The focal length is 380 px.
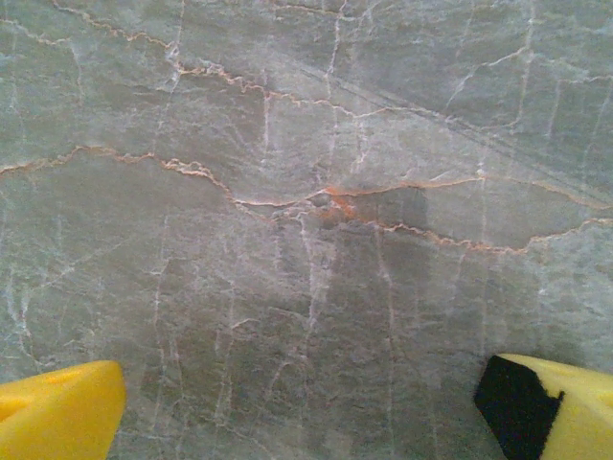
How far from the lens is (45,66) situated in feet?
0.364

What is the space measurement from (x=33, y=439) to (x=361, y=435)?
71mm

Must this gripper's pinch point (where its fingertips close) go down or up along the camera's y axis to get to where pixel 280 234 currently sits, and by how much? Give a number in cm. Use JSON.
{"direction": "up", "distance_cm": 3.4}

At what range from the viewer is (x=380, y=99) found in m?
0.094

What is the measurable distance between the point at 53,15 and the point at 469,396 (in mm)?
156

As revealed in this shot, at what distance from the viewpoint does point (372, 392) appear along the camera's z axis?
3.77 inches

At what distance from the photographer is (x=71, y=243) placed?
4.33 inches

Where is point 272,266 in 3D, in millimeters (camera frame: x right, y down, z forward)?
(-8, 9, 100)

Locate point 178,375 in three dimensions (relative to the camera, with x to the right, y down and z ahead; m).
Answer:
(-0.034, 0.040, 0.105)

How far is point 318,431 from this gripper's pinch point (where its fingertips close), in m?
0.019

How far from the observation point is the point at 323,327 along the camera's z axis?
98mm

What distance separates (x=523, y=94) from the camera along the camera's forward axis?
89 millimetres

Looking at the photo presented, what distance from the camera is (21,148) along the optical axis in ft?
0.369

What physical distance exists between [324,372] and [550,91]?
88 mm

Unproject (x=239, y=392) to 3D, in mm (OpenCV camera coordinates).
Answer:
(-17, 44, 102)

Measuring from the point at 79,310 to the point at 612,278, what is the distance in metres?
0.139

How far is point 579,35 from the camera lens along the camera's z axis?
8.7 centimetres

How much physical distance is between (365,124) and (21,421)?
0.304 ft

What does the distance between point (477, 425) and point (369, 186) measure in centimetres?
6.4

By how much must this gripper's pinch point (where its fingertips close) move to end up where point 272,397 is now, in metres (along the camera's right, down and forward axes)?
(-0.009, 0.010, 0.007)

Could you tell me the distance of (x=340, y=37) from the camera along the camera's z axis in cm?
9.6

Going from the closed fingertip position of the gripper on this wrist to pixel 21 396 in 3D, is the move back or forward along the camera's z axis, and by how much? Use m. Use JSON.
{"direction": "back", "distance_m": 0.021}
